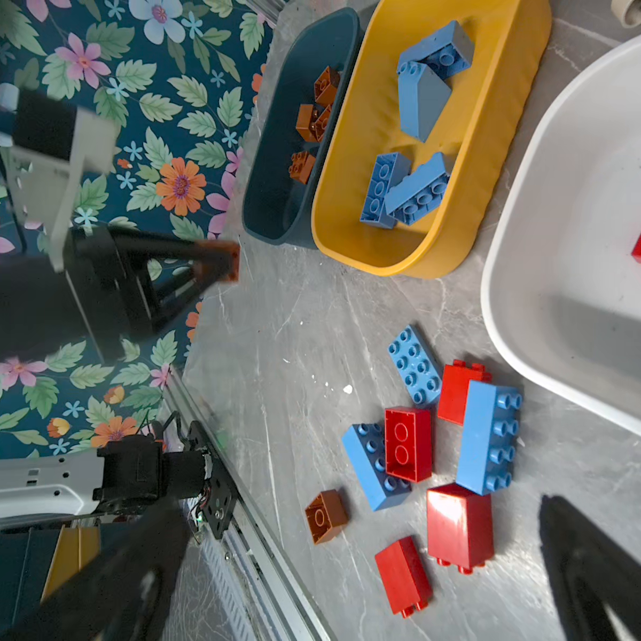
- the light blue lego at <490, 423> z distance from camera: 22 cm.
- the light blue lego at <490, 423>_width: 3 cm.
